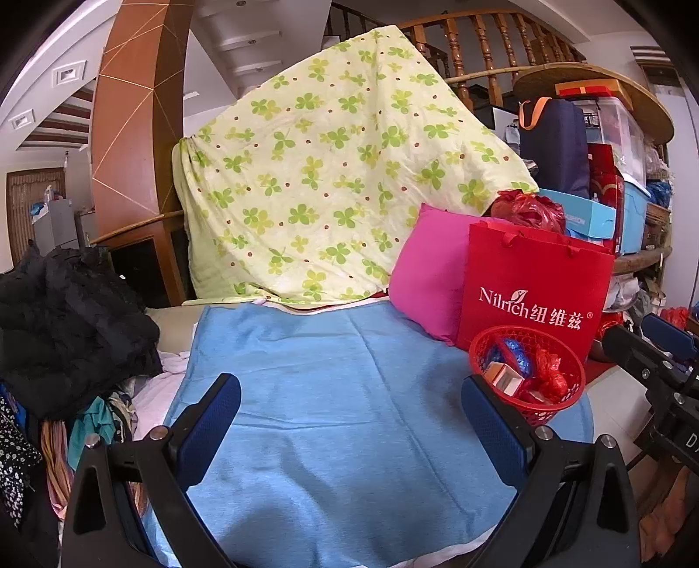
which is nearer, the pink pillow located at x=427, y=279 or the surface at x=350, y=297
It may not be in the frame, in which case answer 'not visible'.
the pink pillow located at x=427, y=279

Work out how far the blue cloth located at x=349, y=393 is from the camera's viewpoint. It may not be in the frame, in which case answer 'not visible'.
56 cm

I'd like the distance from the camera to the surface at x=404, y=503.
31 cm

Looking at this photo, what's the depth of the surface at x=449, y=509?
29 cm

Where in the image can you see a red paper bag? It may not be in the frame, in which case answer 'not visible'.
x=534, y=288

